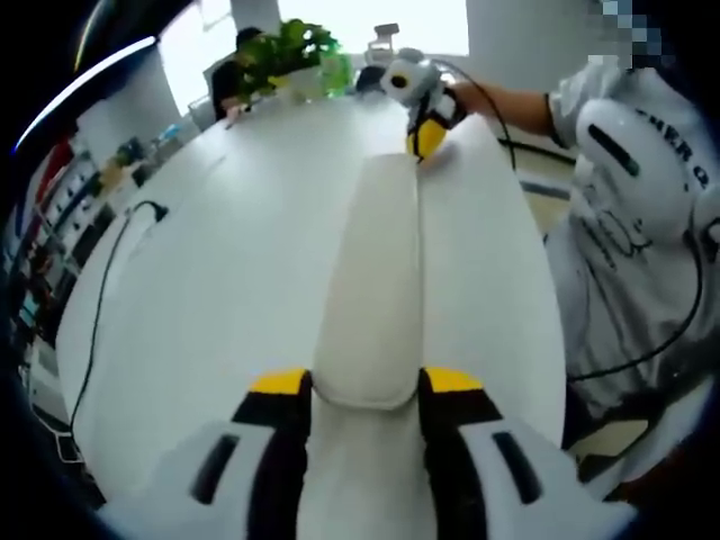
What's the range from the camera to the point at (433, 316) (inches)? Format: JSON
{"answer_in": 6.0}
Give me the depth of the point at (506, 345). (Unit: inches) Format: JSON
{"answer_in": 5.2}
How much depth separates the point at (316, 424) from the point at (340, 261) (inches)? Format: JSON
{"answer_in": 1.9}
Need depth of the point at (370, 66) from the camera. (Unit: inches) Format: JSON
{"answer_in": 22.5}
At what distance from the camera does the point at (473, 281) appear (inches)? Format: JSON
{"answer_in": 6.5}
